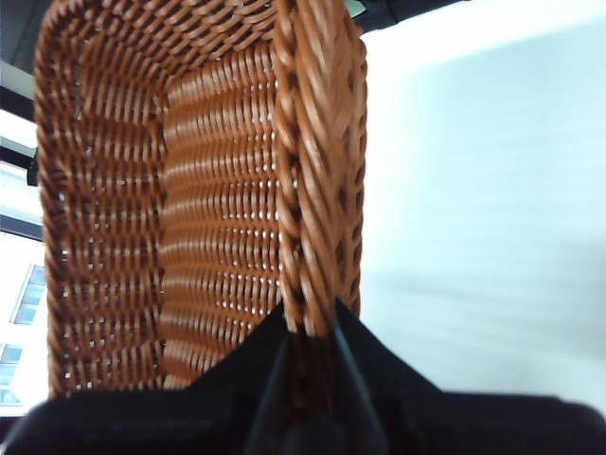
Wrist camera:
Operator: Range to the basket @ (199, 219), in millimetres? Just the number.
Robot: 237
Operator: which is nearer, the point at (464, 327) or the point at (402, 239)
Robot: point at (464, 327)
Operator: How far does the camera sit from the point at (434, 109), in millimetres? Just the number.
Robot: 381
